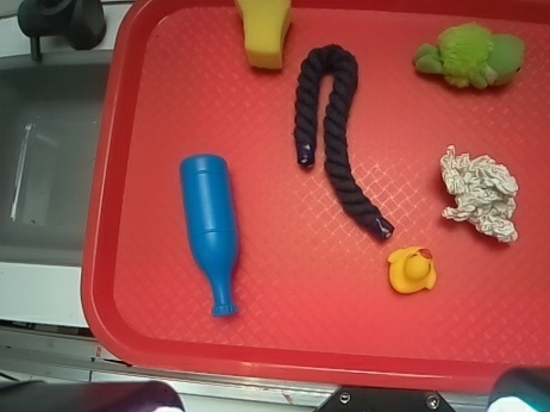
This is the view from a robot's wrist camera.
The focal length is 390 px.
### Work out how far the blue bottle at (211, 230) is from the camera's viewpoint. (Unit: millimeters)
Around 269 mm.

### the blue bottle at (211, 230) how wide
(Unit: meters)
Around 0.034 m.

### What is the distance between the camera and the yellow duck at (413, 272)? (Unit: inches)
Around 10.9 in.

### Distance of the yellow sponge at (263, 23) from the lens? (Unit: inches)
Around 11.2 in.

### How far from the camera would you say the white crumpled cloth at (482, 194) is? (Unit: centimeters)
Around 26.0 cm.

